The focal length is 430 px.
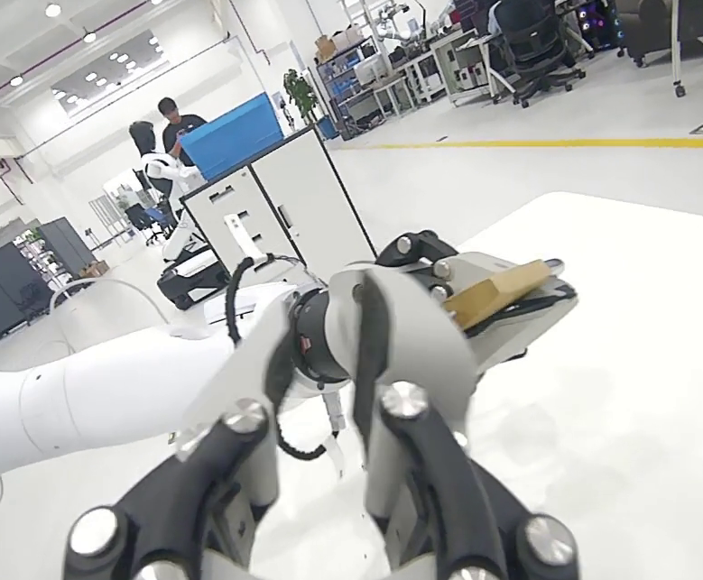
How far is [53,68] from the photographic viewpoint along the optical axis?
522.8 cm

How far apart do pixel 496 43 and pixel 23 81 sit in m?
5.839

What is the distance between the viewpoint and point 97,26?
17.423 ft

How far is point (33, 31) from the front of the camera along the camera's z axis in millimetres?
4789

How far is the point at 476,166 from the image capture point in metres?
3.310

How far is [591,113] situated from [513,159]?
611mm

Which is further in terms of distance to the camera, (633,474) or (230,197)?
(230,197)

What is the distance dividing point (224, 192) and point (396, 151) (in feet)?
10.744

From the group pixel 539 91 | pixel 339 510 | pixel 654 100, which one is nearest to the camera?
pixel 339 510

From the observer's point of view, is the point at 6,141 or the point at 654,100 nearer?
the point at 654,100

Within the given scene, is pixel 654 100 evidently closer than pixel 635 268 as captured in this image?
No

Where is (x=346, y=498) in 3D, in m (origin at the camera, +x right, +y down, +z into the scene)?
(-0.003, 0.185, 0.381)

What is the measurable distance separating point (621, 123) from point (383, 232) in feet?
5.055

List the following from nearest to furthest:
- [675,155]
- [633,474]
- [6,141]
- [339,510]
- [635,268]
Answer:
[633,474] < [339,510] < [635,268] < [675,155] < [6,141]

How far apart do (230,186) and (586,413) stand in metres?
1.906

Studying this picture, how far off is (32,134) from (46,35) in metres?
1.298

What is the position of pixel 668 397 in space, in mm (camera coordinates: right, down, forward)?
(228, 76, 323)

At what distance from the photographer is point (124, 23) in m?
5.427

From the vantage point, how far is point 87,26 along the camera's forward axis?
5.261 metres

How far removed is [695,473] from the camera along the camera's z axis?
0.272 metres

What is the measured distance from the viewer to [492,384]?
1.365 feet

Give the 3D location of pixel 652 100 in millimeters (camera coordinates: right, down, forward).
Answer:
(1845, -1163, 2761)

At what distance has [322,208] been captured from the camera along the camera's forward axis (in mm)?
2149
